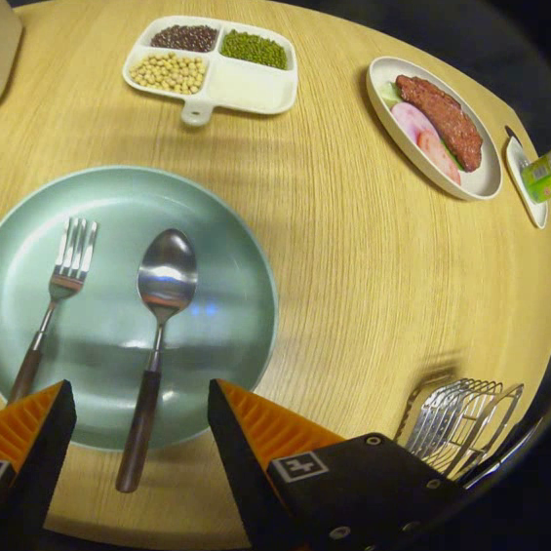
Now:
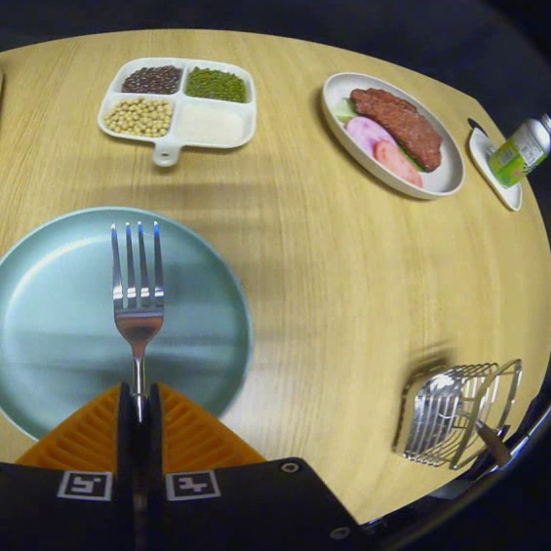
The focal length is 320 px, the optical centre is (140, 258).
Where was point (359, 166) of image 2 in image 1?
[400, 153]
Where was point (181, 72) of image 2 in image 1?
[217, 33]
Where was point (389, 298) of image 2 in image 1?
[414, 297]
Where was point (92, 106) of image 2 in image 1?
[116, 59]
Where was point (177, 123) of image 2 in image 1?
[211, 82]
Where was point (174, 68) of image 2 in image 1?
[209, 28]
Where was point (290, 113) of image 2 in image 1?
[331, 88]
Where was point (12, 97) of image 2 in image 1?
[30, 48]
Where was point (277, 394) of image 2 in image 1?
[290, 385]
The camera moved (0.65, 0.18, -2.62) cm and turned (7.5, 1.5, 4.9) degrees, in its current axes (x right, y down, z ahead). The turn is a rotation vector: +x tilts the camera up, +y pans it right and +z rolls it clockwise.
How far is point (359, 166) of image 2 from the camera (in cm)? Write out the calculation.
Match in image 1: (400, 153)
Lens distortion: too large to triangulate
Depth ≈ 26.5 cm
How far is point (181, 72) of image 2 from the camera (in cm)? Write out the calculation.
Match in image 1: (217, 33)
Lens distortion: too large to triangulate
Depth ≈ 32.4 cm
